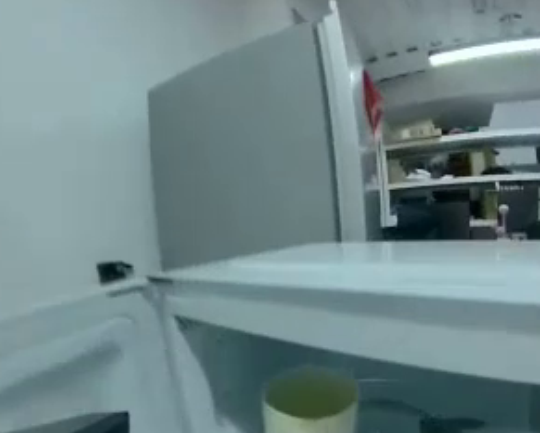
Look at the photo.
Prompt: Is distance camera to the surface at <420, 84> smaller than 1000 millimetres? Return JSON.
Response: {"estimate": false}

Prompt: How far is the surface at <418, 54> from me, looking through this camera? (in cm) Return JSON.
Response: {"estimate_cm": 282.0}

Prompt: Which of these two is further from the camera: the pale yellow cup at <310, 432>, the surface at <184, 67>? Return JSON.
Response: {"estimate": "surface at <184, 67>"}

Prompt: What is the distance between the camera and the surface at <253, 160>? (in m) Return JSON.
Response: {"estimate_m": 0.619}

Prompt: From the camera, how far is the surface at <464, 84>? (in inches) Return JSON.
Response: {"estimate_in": 110.8}

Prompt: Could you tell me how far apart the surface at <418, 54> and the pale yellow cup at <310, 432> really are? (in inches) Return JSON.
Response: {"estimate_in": 144.5}

